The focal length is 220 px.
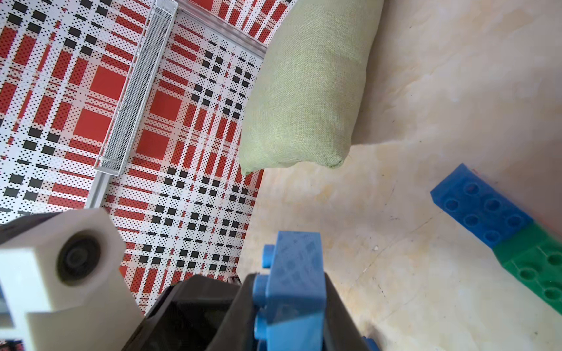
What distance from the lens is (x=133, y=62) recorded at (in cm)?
61.3

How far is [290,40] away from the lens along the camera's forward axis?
1.208 ft

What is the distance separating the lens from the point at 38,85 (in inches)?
21.15

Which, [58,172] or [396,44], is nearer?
[396,44]

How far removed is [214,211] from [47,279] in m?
0.677

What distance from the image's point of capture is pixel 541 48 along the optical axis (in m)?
0.196

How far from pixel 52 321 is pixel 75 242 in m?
0.028

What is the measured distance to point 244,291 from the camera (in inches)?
3.22

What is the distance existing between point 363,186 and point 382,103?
132 mm

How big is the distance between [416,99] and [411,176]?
0.346 feet

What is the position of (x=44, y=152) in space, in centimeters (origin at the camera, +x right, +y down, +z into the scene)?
(-58.4, -5.4, 55.1)

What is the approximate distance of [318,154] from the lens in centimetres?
30.0

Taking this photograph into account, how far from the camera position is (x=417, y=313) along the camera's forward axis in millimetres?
237

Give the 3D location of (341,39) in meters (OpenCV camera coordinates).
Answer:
(0.091, -0.188, 0.317)

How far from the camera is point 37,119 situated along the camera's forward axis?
1.776ft

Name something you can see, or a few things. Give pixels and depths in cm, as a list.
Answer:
- brick (295, 279): 7.6 cm

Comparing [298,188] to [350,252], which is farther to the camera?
[298,188]

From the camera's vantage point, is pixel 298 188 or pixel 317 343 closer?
pixel 317 343
